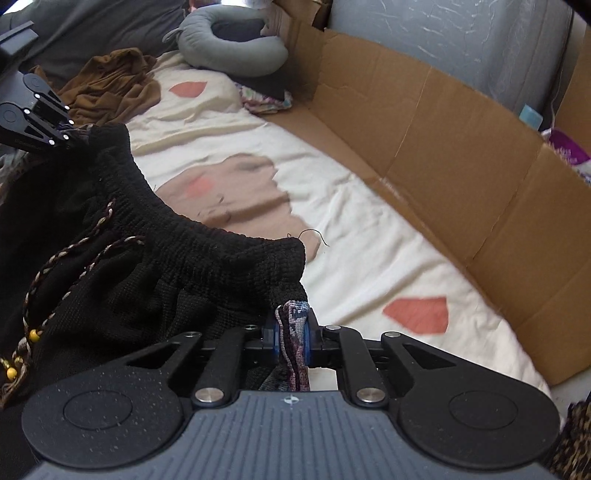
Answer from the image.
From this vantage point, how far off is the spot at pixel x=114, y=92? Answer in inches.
16.1 in
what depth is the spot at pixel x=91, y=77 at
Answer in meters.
0.393 m
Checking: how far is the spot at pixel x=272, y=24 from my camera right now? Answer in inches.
21.2 in
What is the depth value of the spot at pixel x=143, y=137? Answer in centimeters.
38.7 cm
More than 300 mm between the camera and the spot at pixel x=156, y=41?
yes
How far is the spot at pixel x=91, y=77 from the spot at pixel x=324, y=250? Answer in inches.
24.6 in
